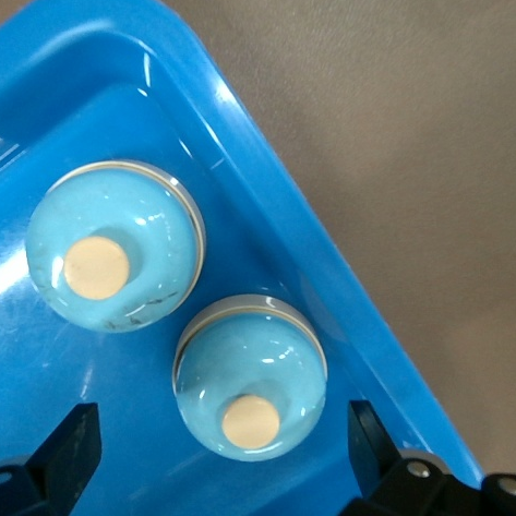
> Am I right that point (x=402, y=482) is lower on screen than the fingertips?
Yes.
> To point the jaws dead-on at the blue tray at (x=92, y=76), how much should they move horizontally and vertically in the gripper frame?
4.2 centimeters to the left and 12.1 centimeters up.
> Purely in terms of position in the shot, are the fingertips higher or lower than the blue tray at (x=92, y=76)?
Lower.
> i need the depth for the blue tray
13.8 centimeters.
